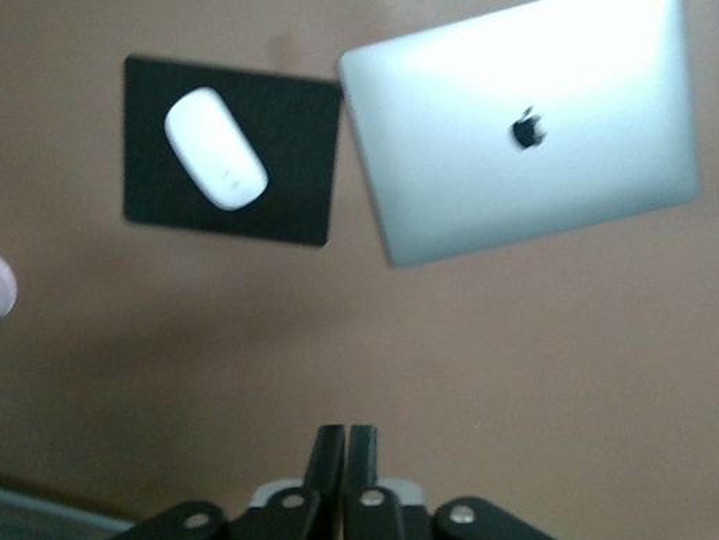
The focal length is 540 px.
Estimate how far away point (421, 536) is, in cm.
11.1
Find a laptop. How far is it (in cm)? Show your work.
Position in the image: (528, 121)
Opposite edges: (363, 161), (689, 81)
Apparent size = sqrt((689 - 363)**2 + (161 - 81)**2) = 336 px
Actual size ~ 30.6 cm
Depth = focal length * actual size / apparent size = 540 * 30.6 / 336 = 49.2 cm
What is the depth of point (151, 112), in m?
0.513
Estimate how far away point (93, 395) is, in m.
0.602
